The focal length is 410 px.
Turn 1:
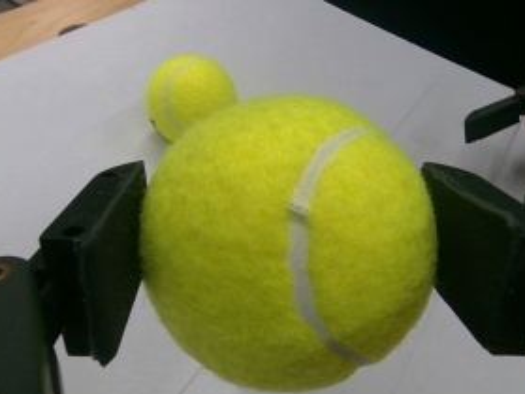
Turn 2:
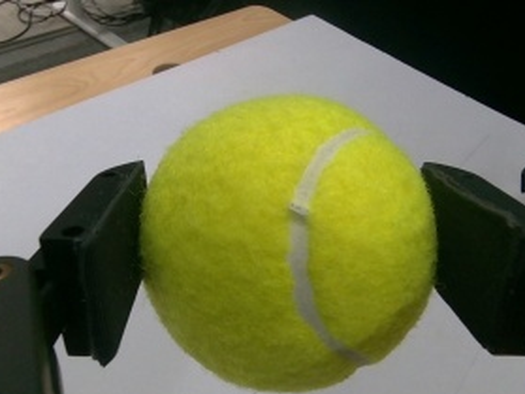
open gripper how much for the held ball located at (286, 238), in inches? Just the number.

2.6

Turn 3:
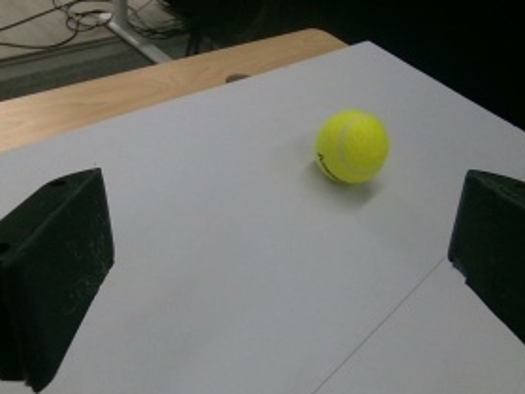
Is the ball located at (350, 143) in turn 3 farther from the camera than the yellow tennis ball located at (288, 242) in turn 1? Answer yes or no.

yes

